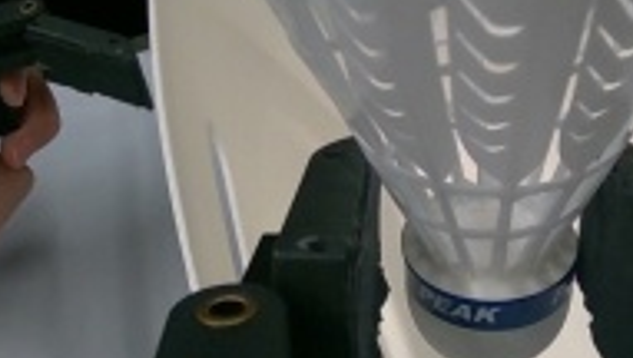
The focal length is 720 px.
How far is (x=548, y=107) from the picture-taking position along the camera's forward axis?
6.4 centimetres

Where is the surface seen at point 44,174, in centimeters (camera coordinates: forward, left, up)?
(37.4, 13.2, 0.3)

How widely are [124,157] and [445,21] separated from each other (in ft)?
1.079

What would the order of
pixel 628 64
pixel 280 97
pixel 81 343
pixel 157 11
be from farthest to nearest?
pixel 81 343, pixel 280 97, pixel 157 11, pixel 628 64

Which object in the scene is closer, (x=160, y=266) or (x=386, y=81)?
(x=386, y=81)

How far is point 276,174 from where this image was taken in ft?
0.950

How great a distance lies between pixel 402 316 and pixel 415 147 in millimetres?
232

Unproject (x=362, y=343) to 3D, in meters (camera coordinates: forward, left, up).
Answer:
(0.083, -0.005, -0.019)

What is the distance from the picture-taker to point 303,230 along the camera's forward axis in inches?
3.19

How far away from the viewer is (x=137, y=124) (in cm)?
38.2

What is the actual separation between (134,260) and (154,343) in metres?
0.043

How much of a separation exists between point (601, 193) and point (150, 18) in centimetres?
15.3

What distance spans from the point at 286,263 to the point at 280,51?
205 mm

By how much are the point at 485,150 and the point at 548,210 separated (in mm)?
14

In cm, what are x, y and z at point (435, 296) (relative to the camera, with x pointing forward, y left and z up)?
(9.1, -1.5, -1.5)

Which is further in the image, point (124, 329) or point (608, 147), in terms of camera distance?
point (124, 329)

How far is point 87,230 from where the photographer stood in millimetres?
350

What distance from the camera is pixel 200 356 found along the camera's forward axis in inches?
2.59

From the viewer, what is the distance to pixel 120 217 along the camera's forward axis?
1.151 feet

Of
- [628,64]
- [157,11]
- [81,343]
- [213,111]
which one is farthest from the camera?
[81,343]

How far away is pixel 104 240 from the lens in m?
0.345

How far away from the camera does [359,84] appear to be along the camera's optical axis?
7.0cm

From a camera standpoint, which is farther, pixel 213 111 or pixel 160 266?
pixel 160 266
